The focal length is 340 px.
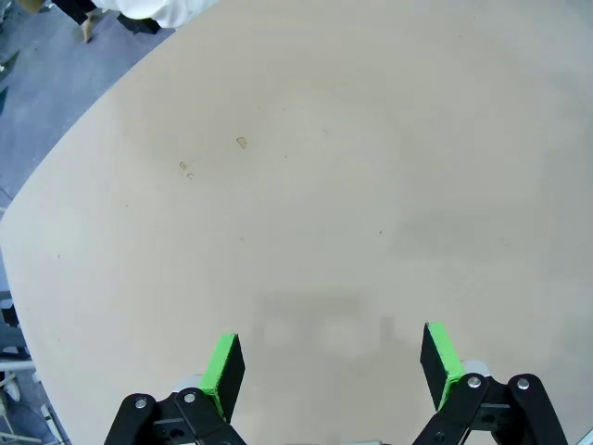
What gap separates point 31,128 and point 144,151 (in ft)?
7.048

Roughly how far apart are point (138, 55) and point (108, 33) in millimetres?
441

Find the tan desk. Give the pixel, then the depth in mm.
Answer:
(371, 138), 255 mm

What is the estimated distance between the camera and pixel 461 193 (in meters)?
0.233

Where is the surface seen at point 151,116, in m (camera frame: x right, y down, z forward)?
(-0.146, -0.112, 0.307)

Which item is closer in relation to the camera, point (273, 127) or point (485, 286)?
point (485, 286)

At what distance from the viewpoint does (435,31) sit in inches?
10.14

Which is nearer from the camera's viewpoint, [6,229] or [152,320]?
[152,320]

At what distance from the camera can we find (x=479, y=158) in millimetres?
233

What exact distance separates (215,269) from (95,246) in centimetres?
14.2

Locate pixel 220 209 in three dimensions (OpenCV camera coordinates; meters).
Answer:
(-0.062, -0.014, 0.273)

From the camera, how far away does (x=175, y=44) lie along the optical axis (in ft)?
1.047

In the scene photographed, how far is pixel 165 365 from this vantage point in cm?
26.2

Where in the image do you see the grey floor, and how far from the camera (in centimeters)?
(38, 120), 163.4 centimeters

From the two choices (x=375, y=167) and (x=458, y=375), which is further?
(x=375, y=167)

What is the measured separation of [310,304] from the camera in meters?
0.245

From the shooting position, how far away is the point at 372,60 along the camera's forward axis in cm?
26.6

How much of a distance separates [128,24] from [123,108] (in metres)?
1.734

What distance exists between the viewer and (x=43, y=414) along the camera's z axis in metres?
1.307
